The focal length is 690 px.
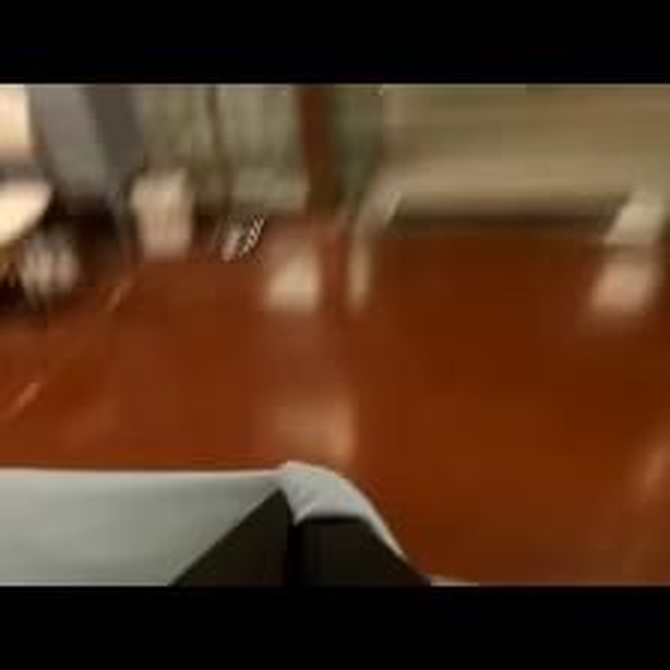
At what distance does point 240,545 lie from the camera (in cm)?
15.0

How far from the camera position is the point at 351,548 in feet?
0.485
